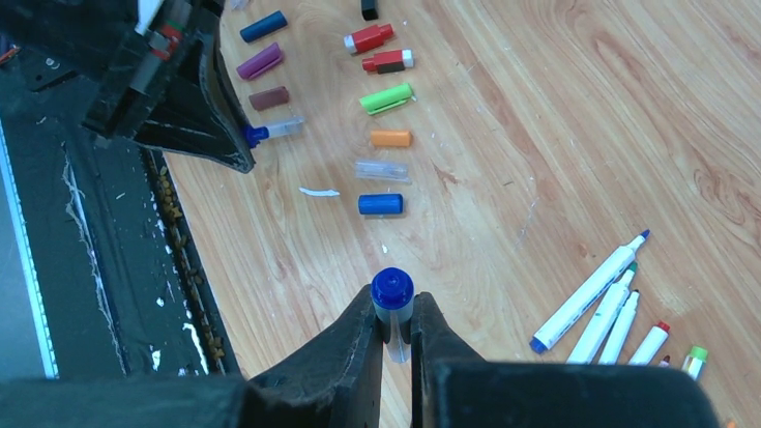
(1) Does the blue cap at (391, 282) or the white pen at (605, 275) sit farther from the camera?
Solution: the white pen
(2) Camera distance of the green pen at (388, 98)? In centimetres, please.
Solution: approx. 34.9 centimetres
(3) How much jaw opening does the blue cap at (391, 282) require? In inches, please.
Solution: approx. 0.4 inches
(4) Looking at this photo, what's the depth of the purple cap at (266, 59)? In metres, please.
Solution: approx. 0.376 metres
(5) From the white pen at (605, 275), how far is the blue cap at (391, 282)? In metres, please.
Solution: approx. 0.228 metres
